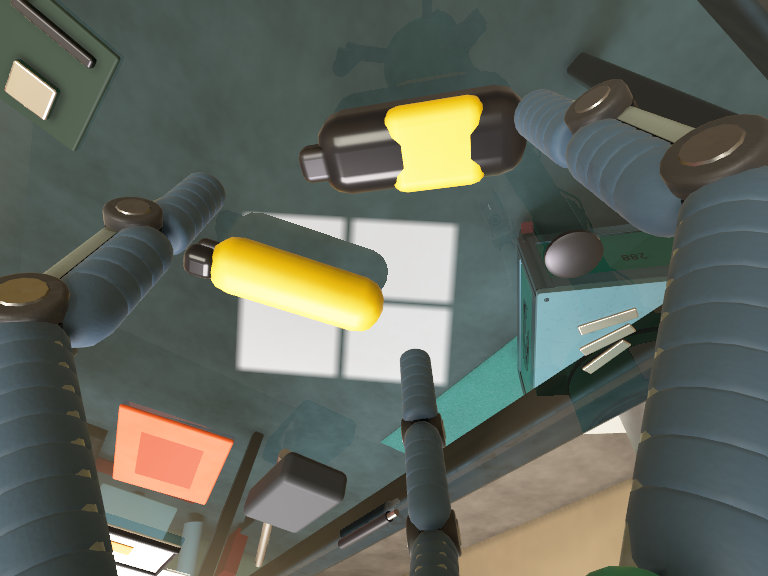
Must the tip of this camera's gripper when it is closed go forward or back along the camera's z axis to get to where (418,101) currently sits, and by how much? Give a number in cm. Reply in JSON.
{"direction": "forward", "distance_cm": 6.9}

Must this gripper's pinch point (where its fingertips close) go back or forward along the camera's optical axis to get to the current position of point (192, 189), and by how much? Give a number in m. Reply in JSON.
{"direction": "back", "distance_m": 0.031}

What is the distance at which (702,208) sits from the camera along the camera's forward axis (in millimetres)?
60

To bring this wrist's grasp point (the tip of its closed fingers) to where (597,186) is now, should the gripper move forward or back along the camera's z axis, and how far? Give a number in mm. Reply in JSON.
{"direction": "back", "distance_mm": 79}

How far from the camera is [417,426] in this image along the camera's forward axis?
0.544ft

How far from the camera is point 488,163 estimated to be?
0.23m

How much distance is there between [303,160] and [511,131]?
0.12m

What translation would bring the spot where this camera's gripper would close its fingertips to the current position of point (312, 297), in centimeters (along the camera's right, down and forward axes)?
(-5.7, 2.8, 15.1)

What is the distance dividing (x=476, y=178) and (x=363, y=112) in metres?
0.08

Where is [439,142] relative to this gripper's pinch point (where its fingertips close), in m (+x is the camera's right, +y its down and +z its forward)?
(0.032, -0.064, 0.064)

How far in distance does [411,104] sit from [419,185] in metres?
0.05

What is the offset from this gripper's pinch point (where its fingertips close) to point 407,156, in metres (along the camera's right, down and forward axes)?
(0.014, -0.058, 0.070)

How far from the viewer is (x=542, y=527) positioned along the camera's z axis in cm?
212.6

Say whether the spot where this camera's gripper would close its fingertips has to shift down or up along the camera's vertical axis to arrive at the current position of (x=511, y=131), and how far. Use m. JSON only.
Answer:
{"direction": "up", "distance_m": 0.068}

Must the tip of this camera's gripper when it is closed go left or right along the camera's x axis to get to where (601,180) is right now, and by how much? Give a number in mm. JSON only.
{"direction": "right", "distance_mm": 46}

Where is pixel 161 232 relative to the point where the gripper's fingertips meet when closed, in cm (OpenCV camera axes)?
(-6.7, 0.4, -4.6)

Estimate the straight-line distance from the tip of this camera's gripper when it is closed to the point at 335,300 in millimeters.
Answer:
160

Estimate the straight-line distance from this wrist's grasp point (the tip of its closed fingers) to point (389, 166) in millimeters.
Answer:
92

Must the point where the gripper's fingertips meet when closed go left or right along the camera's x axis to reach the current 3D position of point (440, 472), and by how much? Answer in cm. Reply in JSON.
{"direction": "right", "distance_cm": 2.2}

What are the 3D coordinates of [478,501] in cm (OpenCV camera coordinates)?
(50.9, 114.9, 213.0)
